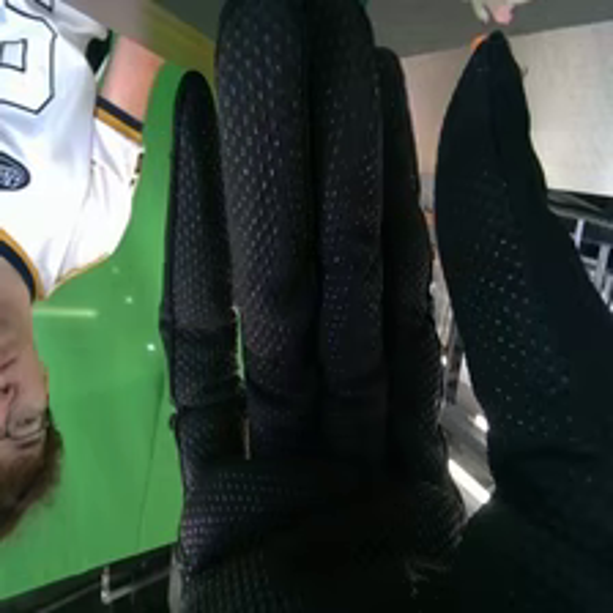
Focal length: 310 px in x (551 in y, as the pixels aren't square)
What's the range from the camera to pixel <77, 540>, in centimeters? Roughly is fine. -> The estimated depth of pixel <77, 540> from the camera is 100cm.
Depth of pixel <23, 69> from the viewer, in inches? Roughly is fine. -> Along the camera's viewing axis, pixel <23, 69> is 21in out.
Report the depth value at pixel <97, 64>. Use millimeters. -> The range from the camera to pixel <97, 64> is 583mm.
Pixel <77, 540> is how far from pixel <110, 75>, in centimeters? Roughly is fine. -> Pixel <110, 75> and pixel <77, 540> sit about 87cm from each other.
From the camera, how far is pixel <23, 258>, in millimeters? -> The z-distance from the camera to pixel <23, 258> is 562mm.
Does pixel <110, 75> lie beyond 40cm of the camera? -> Yes
